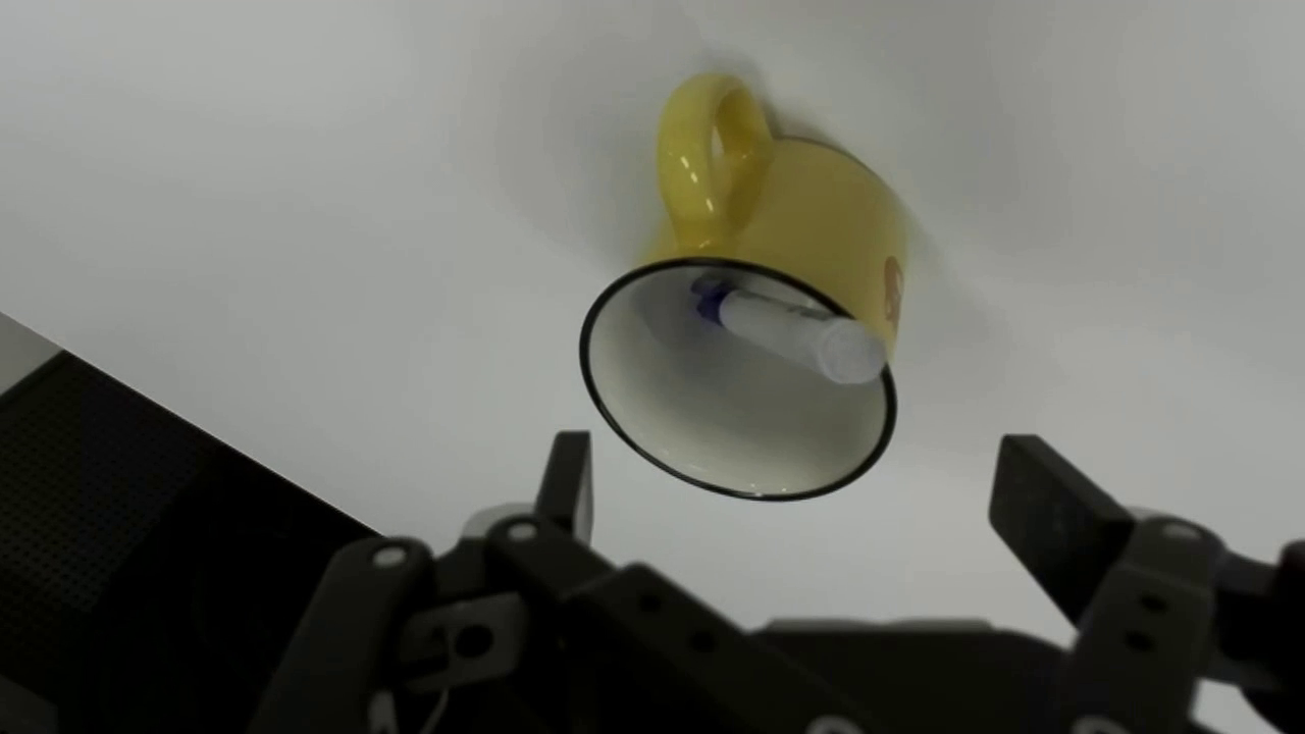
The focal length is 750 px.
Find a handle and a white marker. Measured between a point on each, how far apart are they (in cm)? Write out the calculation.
Handle: pixel (709, 202), depth ≈ 20.1 cm
White marker: pixel (822, 339), depth ≈ 17.6 cm
Offset in the image plane ≈ 4.5 cm
Depth offset = 20.1 - 17.6 = 2.5 cm
Distance = sqrt(offset in the image plane^2 + depth offset^2) = sqrt(4.5^2 + 2.5^2) = 5.1 cm
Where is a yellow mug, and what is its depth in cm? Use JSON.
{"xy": [786, 225], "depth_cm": 20.7}
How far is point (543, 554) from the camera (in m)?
0.11
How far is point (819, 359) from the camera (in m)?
0.18
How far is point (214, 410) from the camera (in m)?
0.54
